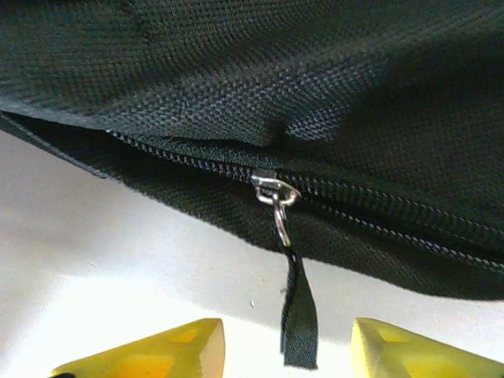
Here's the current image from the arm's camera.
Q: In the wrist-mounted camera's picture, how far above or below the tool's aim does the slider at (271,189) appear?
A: up by 1.1 inches
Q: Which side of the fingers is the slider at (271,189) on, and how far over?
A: left by 0.2 inches
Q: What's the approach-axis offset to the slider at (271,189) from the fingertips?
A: 1.1 inches
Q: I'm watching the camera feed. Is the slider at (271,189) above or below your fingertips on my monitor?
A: above
